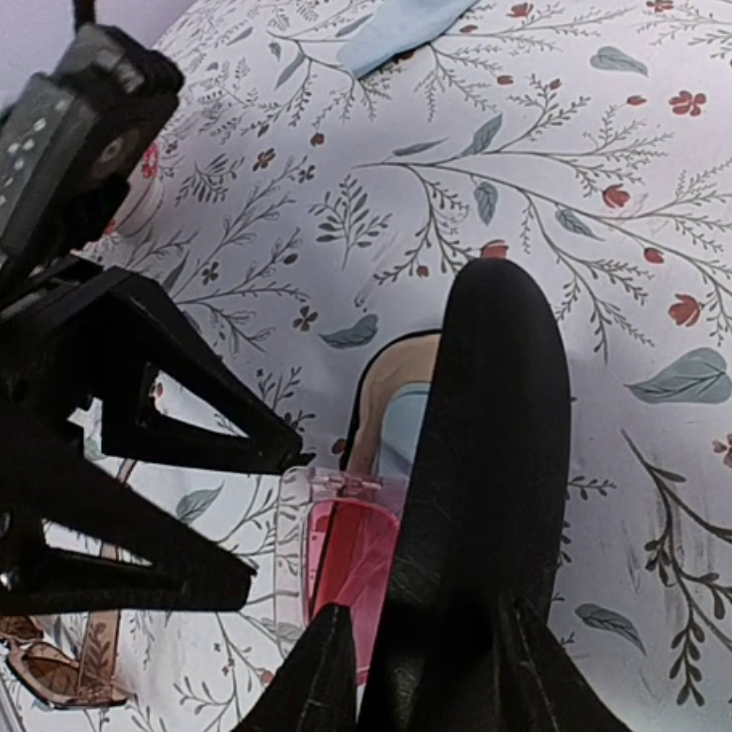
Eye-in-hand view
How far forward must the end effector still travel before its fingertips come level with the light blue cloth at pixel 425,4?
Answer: 29.6 cm along the approach axis.
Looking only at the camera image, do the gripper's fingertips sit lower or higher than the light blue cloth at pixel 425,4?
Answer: The gripper's fingertips are lower in the camera image.
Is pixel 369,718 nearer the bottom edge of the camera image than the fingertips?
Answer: Yes.
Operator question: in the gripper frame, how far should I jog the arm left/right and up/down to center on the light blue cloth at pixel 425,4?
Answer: Shift 0.6 cm right and 15.1 cm up.
